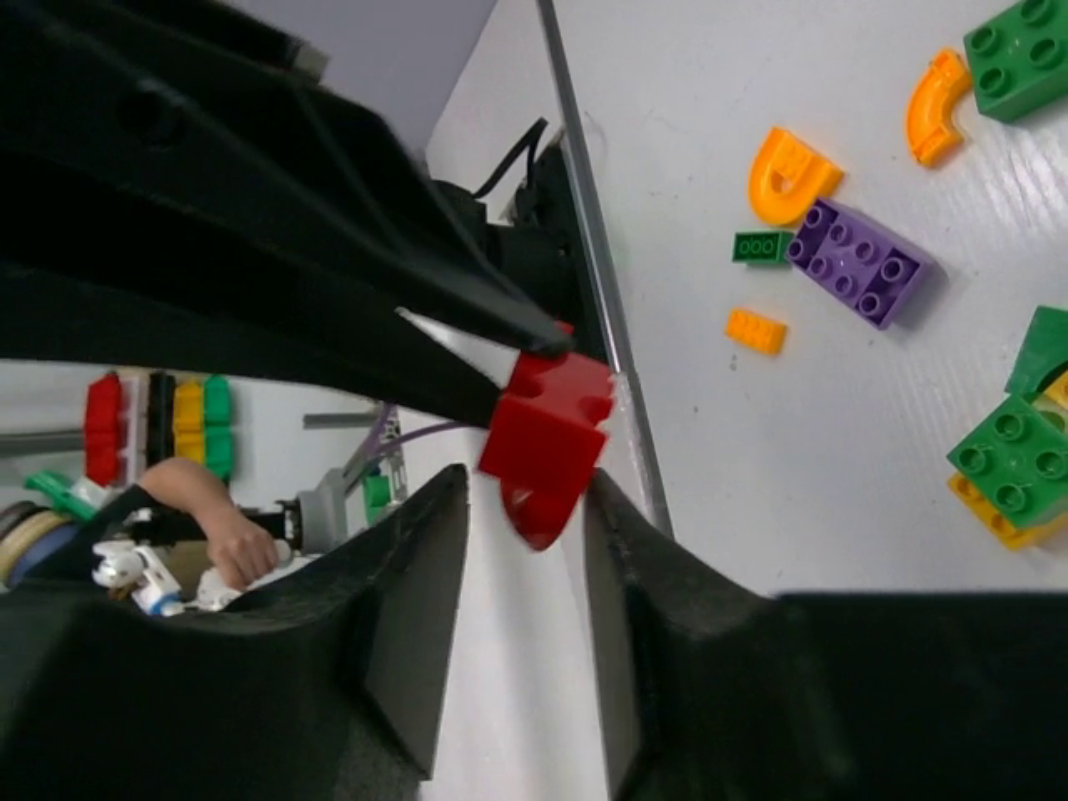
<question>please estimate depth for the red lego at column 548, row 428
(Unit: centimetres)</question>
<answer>About 11.4 centimetres.</answer>
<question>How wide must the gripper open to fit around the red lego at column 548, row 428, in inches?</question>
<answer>0.8 inches</answer>
